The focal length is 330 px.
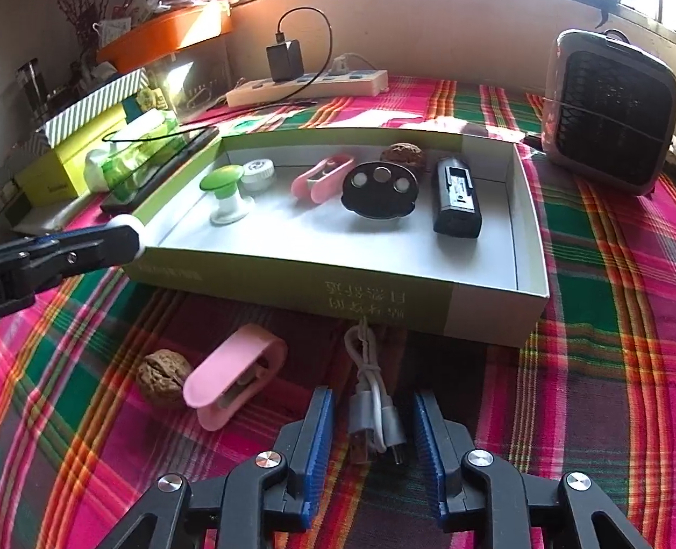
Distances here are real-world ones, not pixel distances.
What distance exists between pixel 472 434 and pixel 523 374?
3.7 centimetres

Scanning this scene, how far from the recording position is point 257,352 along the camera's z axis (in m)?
0.126

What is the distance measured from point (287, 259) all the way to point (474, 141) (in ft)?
0.530

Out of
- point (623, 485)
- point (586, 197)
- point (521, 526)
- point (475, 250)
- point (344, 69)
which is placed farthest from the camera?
point (344, 69)

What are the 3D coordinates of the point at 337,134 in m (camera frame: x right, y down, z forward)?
(-0.002, -0.108, 0.238)

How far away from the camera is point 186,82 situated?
505mm

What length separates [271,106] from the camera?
0.394m

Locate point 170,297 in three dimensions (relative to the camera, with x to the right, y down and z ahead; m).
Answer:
(-0.105, 0.012, 0.187)

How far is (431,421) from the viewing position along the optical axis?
0.089 m

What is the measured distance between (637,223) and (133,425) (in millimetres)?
363

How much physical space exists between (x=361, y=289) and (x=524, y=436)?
0.090 metres

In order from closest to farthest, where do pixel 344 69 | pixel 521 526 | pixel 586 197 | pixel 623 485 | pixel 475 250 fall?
pixel 521 526
pixel 623 485
pixel 475 250
pixel 586 197
pixel 344 69

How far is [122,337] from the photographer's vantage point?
172 mm

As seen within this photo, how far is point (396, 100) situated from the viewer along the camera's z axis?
1.273 ft

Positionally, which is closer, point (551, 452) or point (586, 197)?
point (551, 452)

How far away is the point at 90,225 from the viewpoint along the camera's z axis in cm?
29.6

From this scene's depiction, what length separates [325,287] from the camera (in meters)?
0.138

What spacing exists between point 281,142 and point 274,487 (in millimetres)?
250

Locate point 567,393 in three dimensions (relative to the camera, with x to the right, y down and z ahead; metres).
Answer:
(0.098, 0.049, 0.111)

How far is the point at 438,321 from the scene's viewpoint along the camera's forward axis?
131 millimetres

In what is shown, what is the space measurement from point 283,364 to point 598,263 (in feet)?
0.622

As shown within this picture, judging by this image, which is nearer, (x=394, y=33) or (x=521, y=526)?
(x=521, y=526)

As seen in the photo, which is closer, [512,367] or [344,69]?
[512,367]
